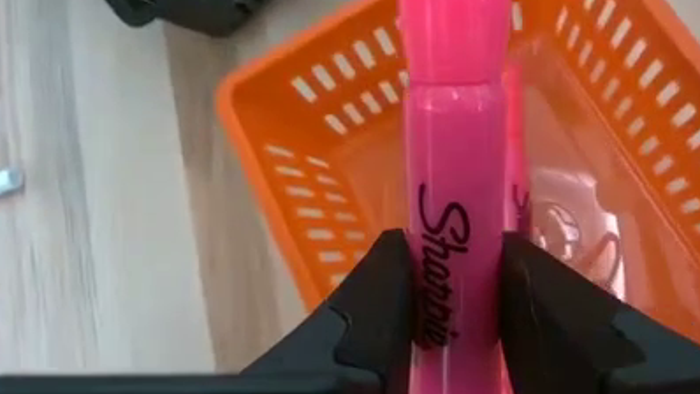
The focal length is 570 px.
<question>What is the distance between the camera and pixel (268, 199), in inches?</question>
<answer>6.0</answer>
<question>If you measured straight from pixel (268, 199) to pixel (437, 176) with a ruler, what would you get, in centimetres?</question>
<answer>7.4</answer>
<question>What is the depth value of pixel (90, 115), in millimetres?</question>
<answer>240</answer>
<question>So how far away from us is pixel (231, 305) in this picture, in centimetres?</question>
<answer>21.0</answer>
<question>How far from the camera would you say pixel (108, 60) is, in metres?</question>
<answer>0.242</answer>
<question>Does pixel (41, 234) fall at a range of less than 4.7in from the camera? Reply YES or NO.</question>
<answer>NO</answer>
